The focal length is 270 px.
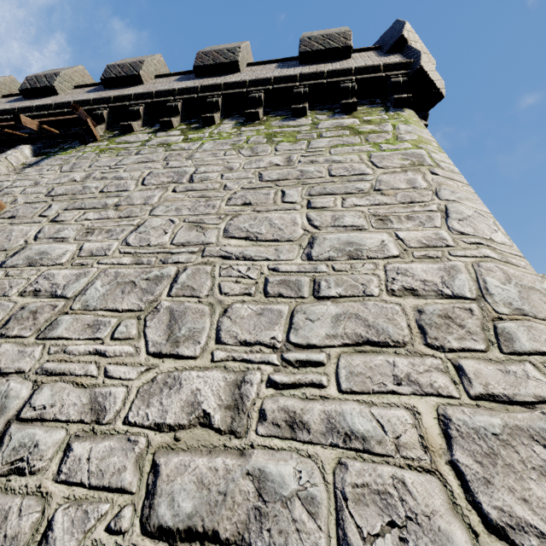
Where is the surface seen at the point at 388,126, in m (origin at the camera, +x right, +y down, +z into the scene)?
(2.00, -2.54, 4.73)

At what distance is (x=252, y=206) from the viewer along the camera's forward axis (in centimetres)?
340

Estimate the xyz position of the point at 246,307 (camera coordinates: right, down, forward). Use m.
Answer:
(-0.22, 0.29, 2.26)

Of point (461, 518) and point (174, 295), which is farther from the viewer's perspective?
point (174, 295)

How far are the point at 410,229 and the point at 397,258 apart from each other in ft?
1.55

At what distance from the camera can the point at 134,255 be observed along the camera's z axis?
2.96m

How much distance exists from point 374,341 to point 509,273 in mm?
1359

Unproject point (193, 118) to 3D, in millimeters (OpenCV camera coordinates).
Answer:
(-1938, -3762, 6633)

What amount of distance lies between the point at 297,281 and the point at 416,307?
3.13ft

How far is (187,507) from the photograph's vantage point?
1389mm

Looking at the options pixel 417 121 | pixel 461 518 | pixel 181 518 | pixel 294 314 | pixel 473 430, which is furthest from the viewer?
pixel 417 121

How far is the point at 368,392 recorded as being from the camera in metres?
1.68

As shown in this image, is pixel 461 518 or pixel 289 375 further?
pixel 289 375

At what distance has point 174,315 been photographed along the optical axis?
2.30m

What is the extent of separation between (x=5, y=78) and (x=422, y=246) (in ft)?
48.8

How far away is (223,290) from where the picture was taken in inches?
95.7

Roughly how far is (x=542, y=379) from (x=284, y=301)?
1.68 m

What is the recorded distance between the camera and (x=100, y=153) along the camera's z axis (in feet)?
18.3

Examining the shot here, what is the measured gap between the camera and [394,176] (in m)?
3.50

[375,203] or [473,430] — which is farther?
[375,203]

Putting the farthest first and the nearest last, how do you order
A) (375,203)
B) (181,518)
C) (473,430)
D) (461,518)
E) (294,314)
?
1. (375,203)
2. (294,314)
3. (473,430)
4. (181,518)
5. (461,518)

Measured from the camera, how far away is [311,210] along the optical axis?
3172 millimetres

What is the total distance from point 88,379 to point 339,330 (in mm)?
1850
